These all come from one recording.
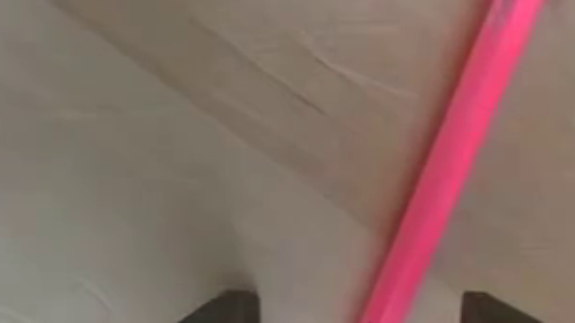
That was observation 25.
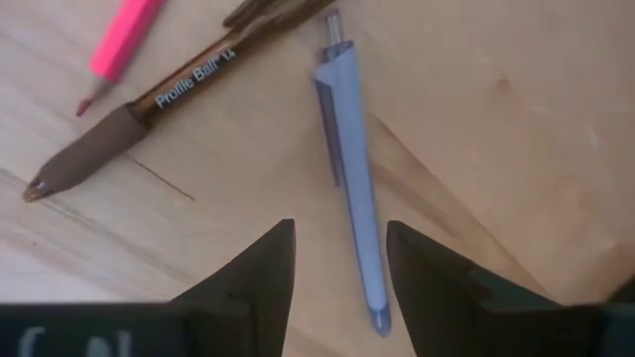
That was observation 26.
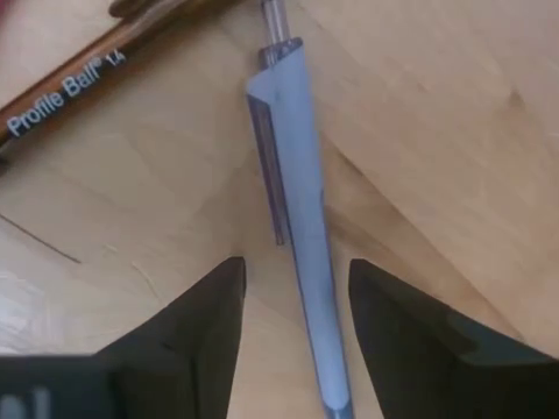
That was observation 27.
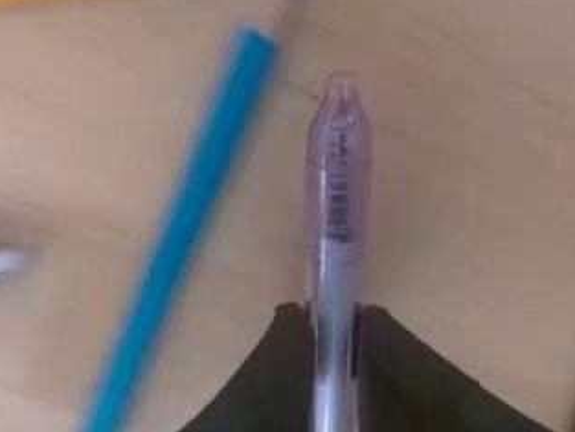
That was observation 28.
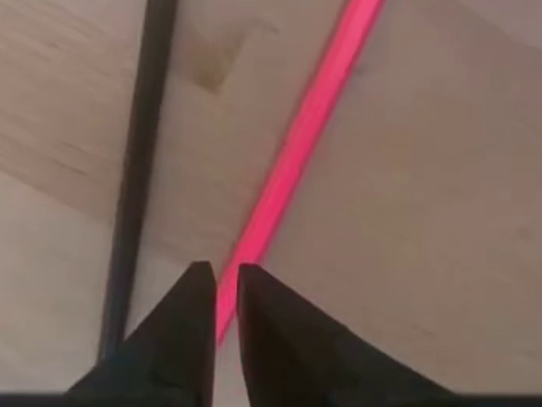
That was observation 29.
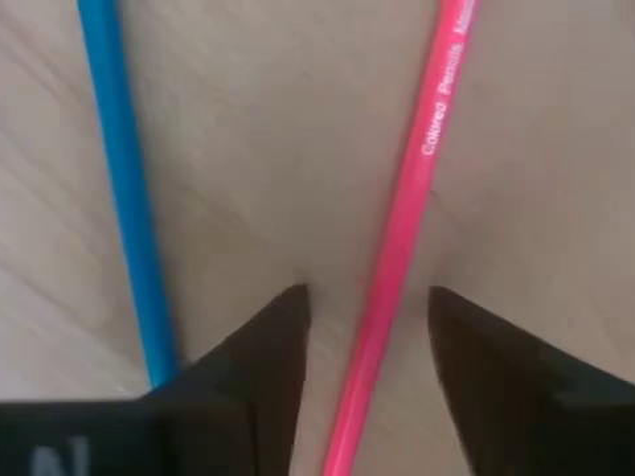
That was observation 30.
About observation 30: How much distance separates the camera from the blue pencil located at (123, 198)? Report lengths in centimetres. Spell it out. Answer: nine centimetres
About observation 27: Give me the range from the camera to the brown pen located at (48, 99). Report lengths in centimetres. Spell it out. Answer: eight centimetres
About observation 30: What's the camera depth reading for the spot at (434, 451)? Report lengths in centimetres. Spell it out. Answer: eleven centimetres
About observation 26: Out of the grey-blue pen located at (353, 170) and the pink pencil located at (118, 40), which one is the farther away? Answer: the grey-blue pen
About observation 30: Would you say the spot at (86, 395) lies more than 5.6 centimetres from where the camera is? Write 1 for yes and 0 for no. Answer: 1
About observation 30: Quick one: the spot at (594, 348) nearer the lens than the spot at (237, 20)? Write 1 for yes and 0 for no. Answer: 0
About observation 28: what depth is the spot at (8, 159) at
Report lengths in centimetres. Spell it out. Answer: eleven centimetres
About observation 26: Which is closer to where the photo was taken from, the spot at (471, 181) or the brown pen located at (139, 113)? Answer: the brown pen located at (139, 113)
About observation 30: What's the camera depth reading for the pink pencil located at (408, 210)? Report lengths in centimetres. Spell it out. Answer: ten centimetres
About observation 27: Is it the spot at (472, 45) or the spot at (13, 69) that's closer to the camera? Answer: the spot at (13, 69)
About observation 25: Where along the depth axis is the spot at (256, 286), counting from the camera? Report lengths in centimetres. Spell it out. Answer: ten centimetres
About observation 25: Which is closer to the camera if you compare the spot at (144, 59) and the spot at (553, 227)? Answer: the spot at (144, 59)
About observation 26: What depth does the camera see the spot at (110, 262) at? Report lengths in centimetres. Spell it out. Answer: twelve centimetres
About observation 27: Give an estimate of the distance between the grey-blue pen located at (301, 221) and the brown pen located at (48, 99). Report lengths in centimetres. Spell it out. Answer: six centimetres
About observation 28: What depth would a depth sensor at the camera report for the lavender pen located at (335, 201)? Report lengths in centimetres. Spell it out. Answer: ten centimetres
